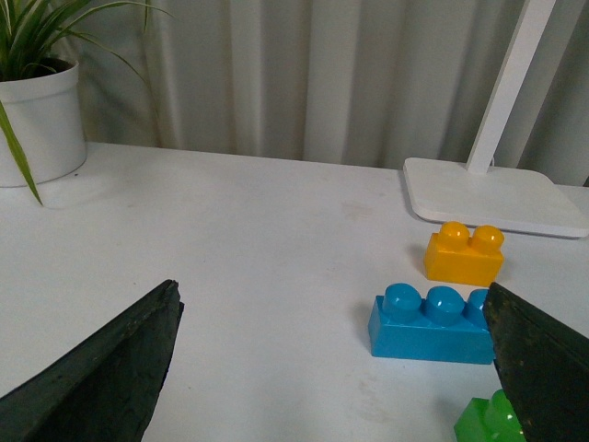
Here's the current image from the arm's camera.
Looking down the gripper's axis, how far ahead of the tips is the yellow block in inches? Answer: 8.3
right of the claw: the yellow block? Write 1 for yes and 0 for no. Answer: 1
